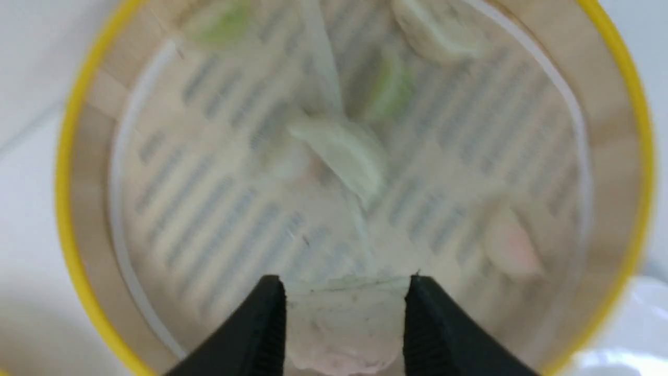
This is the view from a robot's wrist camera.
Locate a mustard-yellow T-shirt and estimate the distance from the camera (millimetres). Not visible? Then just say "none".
none
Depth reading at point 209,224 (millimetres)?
223mm.
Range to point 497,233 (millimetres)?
231mm.
